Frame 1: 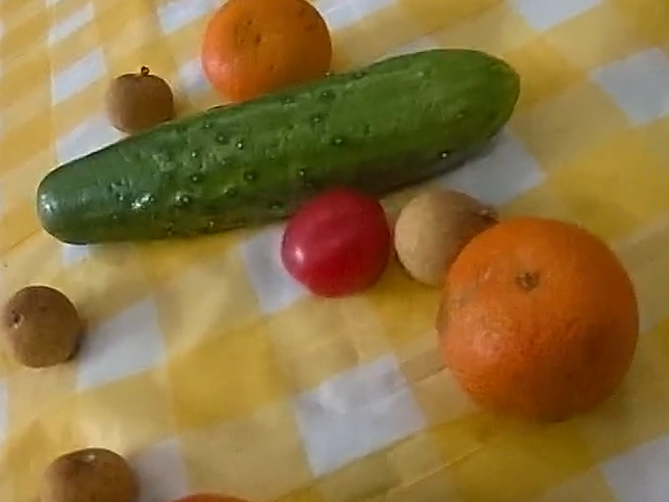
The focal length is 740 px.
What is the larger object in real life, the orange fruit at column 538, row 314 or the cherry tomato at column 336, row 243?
orange fruit
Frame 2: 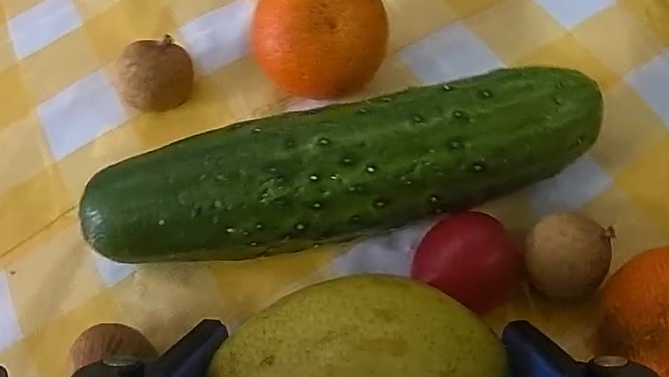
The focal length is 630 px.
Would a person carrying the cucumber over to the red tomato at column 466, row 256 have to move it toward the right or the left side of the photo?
right
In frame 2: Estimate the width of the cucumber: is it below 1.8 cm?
no
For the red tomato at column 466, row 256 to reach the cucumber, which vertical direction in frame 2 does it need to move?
up
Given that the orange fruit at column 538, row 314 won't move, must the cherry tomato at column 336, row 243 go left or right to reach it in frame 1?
right
